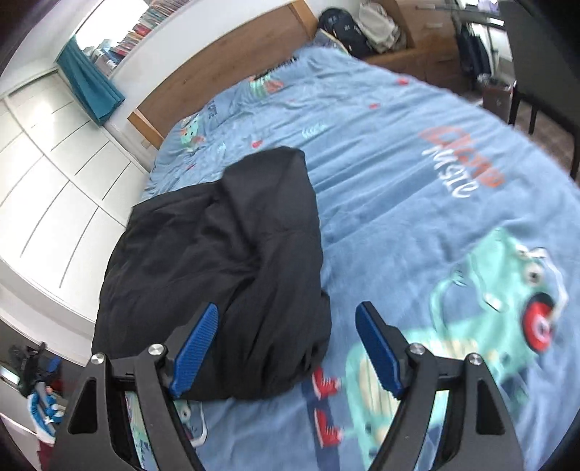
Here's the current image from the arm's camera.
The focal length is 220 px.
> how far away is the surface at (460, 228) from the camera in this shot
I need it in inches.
8.6in.
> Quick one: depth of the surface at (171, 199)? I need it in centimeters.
28.3cm.
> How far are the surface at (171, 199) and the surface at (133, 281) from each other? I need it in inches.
5.0in.
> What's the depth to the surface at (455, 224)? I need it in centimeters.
22.6cm.
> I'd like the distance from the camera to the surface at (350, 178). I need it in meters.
0.362m.
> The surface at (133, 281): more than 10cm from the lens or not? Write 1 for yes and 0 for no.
1
